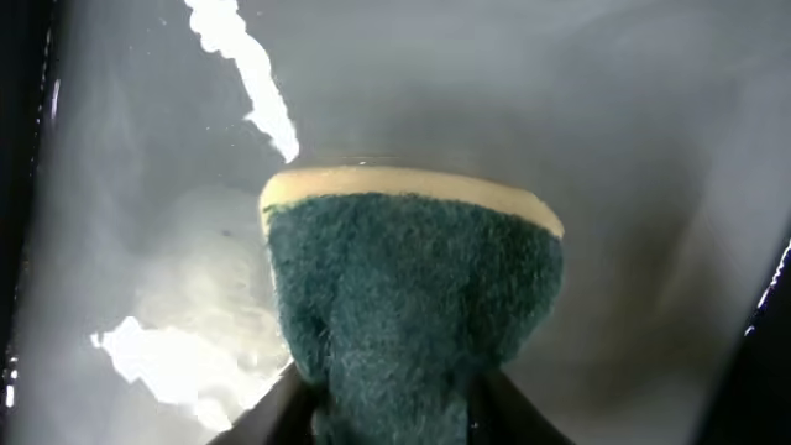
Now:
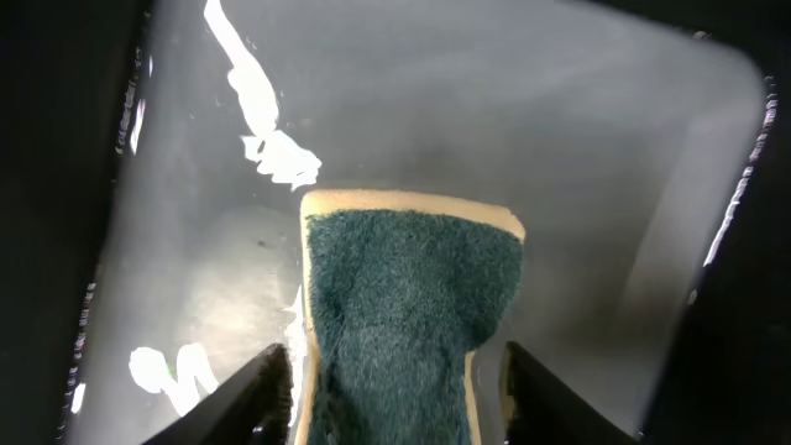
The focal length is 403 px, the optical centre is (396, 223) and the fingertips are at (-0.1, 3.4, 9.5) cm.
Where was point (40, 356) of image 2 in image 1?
out of view
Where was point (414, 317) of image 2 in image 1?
[415, 339]
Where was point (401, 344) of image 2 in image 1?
[397, 374]
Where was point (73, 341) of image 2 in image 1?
[5, 343]
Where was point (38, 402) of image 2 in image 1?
out of view
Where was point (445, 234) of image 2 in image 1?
[459, 228]
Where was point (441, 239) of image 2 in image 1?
[453, 235]
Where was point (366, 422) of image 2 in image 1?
out of view
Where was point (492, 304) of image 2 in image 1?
[518, 324]
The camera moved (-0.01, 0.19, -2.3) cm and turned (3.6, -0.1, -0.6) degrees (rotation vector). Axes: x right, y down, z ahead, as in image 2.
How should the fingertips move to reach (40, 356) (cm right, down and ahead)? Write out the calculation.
Match in image 1: out of view, so can't triangulate
Depth by eye ≈ 10.5 cm
Right of the camera = (x − centre x) × depth ÷ focal length = (40 − 396) × 10.5 ÷ 403 = -9.3 cm
Down from the camera = (y − centre y) × depth ÷ focal length = (356 − 223) × 10.5 ÷ 403 = 3.5 cm
From the fingertips = (right, down, depth) − fingertips = (-9.3, 3.5, 10.5) − (-0.1, 3.4, 9.5) = (-9.2, 0.1, 1.0) cm
Between the fingers? no
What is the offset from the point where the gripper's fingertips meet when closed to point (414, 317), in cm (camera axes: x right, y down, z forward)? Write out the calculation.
Match in image 1: (415, 339)
Lens distortion: small
Without the rotation = (415, 339) rotated by (-3.6, 0.1, 0.6) degrees = (415, 367)
Parallax in y = 367 − 317 = 50 px
Pixels from centre = 367 − 223 = 144 px
Depth = (focal length × move down − pixels from centre × move ahead) ÷ parallax = (403 × 0.19 − 144 × (-2.3)) ÷ 50 = (76.57 − (-331.2)) ÷ 50 = 407.77 ÷ 50 = 8.2 cm
Right of the camera = (x − centre x) × depth ÷ focal length = (414 − 396) × 8.2 ÷ 403 = 0.4 cm
Down from the camera = (y − centre y) × depth ÷ focal length = (317 − 223) × 8.2 ÷ 403 = 1.9 cm
From the fingertips = (right, down, depth) − fingertips = (0.4, 1.9, 8.2) − (-0.1, 3.4, 9.5) = (0.5, -1.5, -1.3) cm
Between the fingers? no
